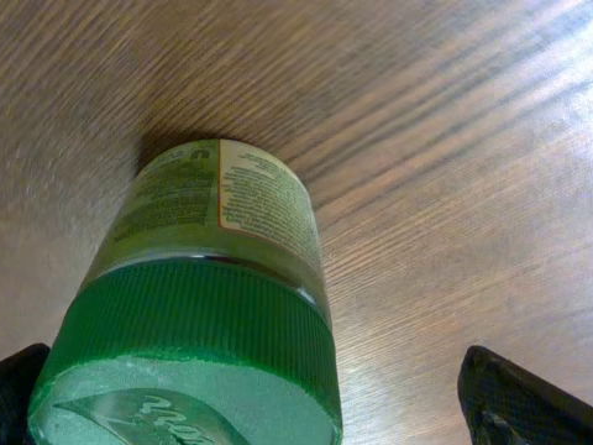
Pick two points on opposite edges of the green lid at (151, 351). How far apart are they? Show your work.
Real size ≈ 5.8 cm
Endpoints: (52, 351), (334, 351)
Size in the image = 334 - 52 = 282 px
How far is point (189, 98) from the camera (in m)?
0.125
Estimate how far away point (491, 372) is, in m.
0.082
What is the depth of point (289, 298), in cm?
8.7
